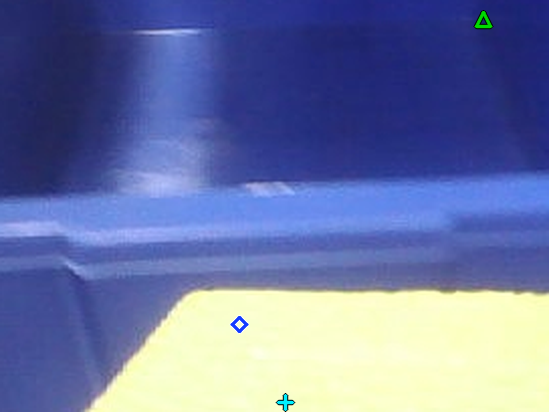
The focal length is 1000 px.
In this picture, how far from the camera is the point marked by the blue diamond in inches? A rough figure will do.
approximately 4 in

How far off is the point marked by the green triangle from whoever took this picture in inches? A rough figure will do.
approximately 29 in

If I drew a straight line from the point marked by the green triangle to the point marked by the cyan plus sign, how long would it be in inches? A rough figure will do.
approximately 27 in

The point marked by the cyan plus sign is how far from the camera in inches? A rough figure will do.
approximately 3 in

